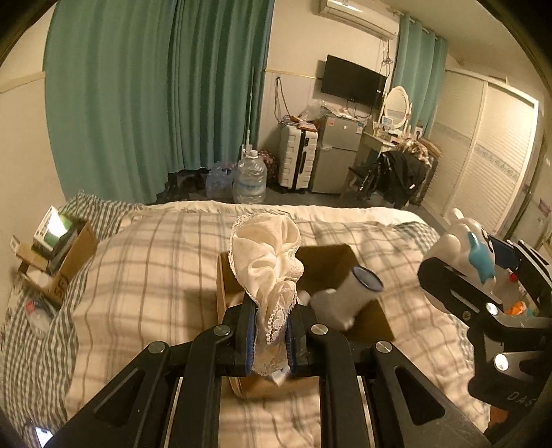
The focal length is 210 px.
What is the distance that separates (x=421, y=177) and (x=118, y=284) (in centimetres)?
162.0

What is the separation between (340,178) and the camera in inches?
77.28

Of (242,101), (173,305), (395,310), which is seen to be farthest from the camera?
(242,101)

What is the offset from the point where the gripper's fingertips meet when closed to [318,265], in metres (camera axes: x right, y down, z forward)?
(0.088, 0.017, 0.229)

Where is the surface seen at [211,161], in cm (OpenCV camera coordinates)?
(-60.4, -80.1, 212.2)

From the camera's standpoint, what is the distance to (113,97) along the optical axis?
0.71m

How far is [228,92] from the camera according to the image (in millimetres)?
1699

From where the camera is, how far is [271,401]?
0.779 feet

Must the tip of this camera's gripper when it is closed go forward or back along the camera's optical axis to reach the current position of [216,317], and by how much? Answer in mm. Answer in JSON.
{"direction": "forward", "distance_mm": 171}

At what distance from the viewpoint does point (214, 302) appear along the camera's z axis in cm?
32.0

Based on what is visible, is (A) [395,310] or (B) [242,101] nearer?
(A) [395,310]

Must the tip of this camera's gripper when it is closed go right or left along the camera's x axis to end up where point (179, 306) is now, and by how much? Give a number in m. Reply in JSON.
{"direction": "left", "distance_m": 0.127}

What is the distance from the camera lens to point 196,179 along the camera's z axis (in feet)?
6.50

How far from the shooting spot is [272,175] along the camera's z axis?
6.572 ft

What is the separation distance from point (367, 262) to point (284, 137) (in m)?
1.68

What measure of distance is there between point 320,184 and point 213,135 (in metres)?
1.19

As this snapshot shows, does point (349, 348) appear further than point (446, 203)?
No

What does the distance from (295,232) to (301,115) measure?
2.10 meters

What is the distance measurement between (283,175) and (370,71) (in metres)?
1.52

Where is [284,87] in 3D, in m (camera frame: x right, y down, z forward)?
(0.159, -1.443, 1.692)

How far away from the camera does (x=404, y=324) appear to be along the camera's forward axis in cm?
31.0

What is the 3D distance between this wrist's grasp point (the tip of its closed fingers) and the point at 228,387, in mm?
200

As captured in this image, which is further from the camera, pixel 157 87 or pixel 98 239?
pixel 157 87

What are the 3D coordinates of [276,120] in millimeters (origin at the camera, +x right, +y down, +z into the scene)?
(89, -1159, 1916)

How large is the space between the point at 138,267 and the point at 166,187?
1756 mm

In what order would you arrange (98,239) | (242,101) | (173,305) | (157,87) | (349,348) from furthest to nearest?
(242,101), (157,87), (98,239), (173,305), (349,348)

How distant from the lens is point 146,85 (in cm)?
105.7
